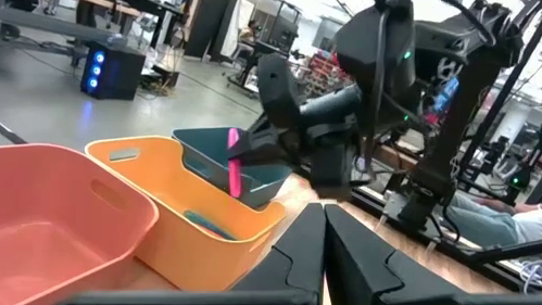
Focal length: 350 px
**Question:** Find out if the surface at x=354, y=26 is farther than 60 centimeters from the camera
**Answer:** no

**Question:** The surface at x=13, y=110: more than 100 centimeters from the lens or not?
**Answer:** yes

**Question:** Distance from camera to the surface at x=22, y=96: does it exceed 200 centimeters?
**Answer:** yes

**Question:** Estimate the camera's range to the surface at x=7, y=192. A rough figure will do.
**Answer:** 32 centimeters

